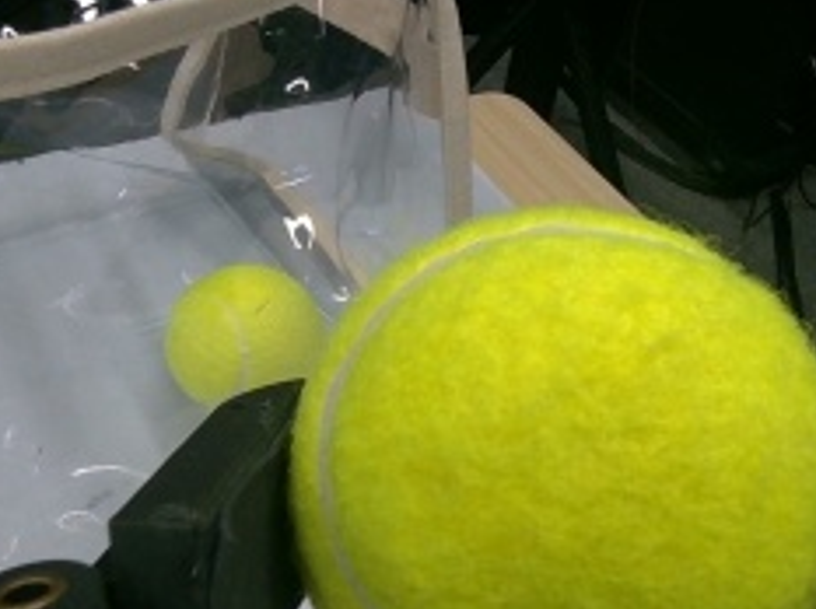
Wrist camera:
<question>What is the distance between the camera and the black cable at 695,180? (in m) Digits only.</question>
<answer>1.60</answer>
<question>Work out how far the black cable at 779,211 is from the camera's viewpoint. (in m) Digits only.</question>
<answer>1.59</answer>
